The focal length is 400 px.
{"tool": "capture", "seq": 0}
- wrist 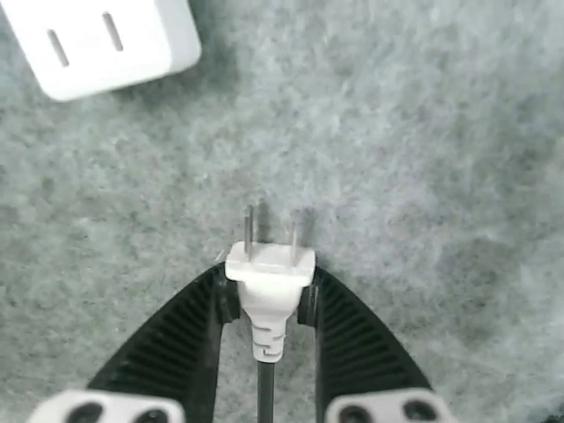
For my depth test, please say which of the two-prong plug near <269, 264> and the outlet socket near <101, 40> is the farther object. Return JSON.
{"answer": "two-prong plug"}
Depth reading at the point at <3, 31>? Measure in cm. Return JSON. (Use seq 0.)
{"answer_cm": 9.2}
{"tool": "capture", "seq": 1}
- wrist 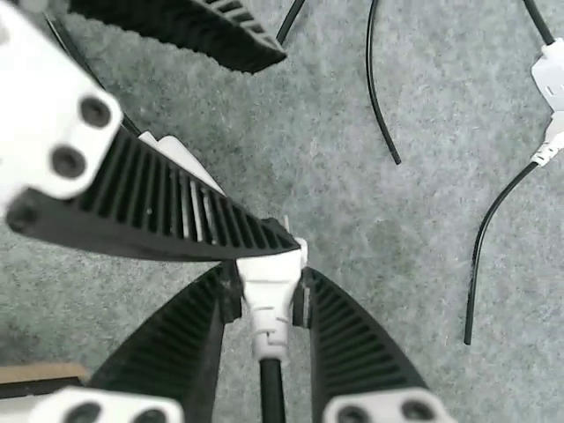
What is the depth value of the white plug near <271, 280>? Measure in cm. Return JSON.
{"answer_cm": 11.2}
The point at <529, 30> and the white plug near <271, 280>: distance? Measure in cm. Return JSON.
{"answer_cm": 24.7}
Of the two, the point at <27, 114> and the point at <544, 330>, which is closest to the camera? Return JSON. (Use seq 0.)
{"answer": "point at <27, 114>"}
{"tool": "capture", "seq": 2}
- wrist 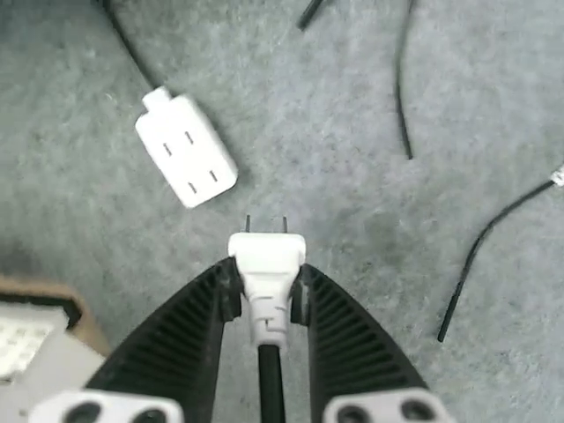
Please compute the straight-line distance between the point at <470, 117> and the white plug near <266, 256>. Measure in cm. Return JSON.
{"answer_cm": 17.6}
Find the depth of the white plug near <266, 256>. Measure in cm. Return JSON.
{"answer_cm": 11.5}
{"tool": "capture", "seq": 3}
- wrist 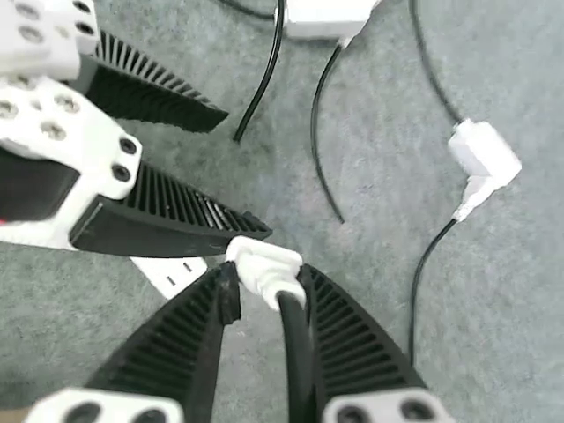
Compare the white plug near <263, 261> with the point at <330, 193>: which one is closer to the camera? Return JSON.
{"answer": "white plug near <263, 261>"}
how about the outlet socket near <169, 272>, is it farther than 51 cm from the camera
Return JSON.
{"answer": false}
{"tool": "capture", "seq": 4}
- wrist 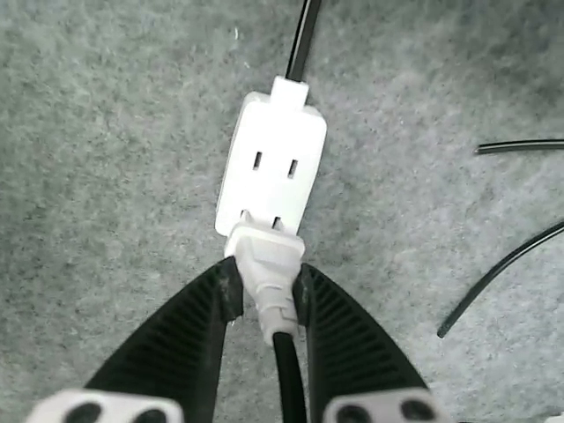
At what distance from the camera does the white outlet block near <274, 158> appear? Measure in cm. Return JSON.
{"answer_cm": 12.6}
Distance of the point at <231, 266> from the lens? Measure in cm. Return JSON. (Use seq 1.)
{"answer_cm": 11.7}
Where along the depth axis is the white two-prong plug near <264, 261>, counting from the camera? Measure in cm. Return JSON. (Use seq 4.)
{"answer_cm": 12.1}
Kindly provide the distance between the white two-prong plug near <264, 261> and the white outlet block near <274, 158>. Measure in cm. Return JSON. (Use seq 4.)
{"answer_cm": 3.3}
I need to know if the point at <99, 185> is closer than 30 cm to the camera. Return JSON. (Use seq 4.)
{"answer": true}
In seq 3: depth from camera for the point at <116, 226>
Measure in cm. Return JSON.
{"answer_cm": 10.7}
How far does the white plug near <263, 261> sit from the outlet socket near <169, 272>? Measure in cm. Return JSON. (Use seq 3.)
{"answer_cm": 12.6}
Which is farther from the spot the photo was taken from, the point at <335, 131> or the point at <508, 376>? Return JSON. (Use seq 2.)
{"answer": "point at <508, 376>"}
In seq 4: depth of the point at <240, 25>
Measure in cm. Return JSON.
{"answer_cm": 12.8}
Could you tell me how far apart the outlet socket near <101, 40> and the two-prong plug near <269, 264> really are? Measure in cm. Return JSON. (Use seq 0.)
{"answer_cm": 6.5}
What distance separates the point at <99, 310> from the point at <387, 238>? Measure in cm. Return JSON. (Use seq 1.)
{"answer_cm": 16.3}
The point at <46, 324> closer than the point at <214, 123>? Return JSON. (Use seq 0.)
{"answer": false}
